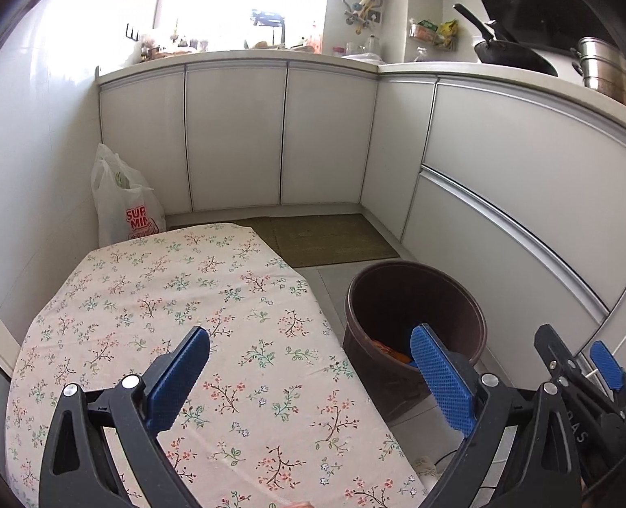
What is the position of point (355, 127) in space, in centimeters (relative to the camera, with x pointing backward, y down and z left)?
(-101.5, -57.0, -19.0)

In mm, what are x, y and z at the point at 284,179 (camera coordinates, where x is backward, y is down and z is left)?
(-1079, -333, 128)

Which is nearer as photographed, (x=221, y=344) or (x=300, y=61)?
(x=221, y=344)

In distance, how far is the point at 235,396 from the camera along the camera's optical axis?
26.4cm

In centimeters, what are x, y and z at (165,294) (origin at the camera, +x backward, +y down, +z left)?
(-38.9, 7.0, 26.3)

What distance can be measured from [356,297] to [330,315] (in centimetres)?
32.2

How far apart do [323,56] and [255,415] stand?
1129mm

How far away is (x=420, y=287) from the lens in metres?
0.490

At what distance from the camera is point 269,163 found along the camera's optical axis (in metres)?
1.015

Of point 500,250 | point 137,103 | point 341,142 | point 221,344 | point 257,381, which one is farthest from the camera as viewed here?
point 341,142

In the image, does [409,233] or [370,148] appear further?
[370,148]

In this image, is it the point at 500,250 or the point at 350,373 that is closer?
the point at 350,373

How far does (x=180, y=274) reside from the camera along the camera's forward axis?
437mm

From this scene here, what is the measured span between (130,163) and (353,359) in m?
1.090

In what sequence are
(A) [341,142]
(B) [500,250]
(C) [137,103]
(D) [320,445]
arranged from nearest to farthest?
1. (D) [320,445]
2. (B) [500,250]
3. (C) [137,103]
4. (A) [341,142]

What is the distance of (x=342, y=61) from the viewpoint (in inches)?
31.71

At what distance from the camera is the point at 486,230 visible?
1.775 feet

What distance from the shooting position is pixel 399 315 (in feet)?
1.740

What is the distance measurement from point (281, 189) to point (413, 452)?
1.084 metres

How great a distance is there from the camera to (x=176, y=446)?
0.626 feet

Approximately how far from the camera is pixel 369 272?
456 millimetres

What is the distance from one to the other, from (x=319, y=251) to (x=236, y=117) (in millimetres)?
645

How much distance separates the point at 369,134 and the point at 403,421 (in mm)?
1115
